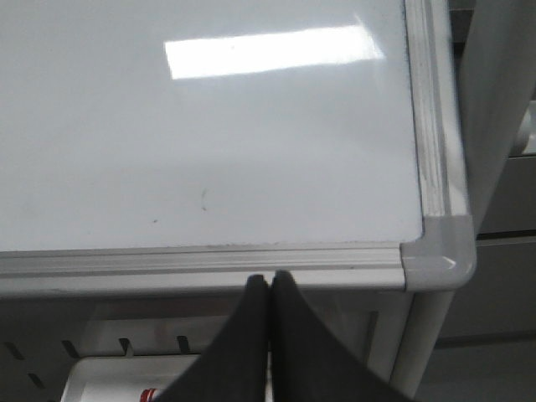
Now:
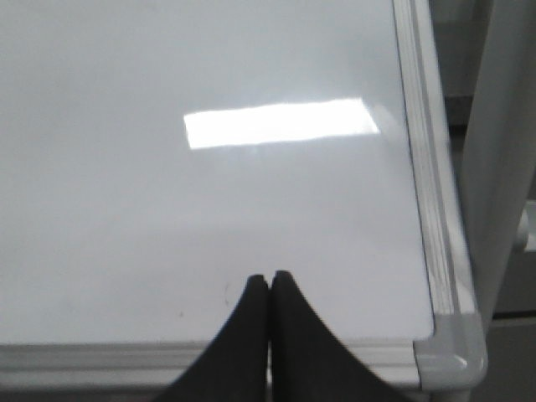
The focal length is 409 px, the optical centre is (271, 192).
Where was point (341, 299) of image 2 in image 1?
[327, 203]
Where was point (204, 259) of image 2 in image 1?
[180, 162]
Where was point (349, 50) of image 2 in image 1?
out of view
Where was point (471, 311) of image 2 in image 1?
[463, 213]
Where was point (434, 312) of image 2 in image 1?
[423, 215]
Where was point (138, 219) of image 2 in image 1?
[105, 120]
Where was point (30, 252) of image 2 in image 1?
out of view
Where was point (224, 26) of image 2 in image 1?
out of view
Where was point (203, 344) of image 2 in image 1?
[181, 249]
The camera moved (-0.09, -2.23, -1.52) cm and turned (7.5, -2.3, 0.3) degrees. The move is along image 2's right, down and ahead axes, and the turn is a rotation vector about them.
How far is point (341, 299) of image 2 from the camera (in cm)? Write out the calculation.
Same point in image 1: (327, 203)
Lens distortion: small
With the camera's turn undone = (327, 203) rotated by (-7.5, 2.3, -0.3) degrees = (345, 257)
Shift in y = 257 - 299 = -42 px
Pixels from centre = 257 - 192 = 65 px
Depth = (focal length · move down - pixels from centre · move ahead) / shift = (409 · (-2.23) - 65 · (-1.52)) / (-42) = (-912.07 - (-98.8)) / (-42) = -813.27 / (-42) = 19.4 cm
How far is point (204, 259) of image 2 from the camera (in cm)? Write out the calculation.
Same point in image 1: (180, 162)
Lens distortion: small
With the camera's turn undone = (180, 162) rotated by (-7.5, 2.3, -0.3) degrees = (197, 216)
Shift in y = 216 - 259 = -43 px
Pixels from centre = 216 - 192 = 24 px
Depth = (focal length · move down - pixels from centre · move ahead) / shift = (409 · (-2.23) - 24 · (-1.52)) / (-43) = (-912.07 - (-36.48)) / (-43) = -875.59 / (-43) = 20.4 cm
